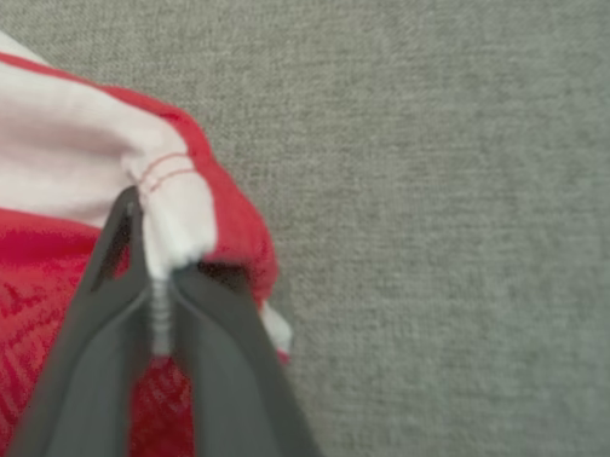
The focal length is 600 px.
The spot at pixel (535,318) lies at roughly 10.5 cm from the camera.
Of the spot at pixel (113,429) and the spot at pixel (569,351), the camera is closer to the spot at pixel (113,429).
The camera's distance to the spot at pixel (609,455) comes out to 9.8 cm.
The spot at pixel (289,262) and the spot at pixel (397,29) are 5.5 cm apart.
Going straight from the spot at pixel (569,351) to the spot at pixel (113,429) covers 7.0 cm.
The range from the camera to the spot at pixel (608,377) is 10.2 cm.
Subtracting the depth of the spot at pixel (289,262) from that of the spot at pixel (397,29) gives 2.0 cm.
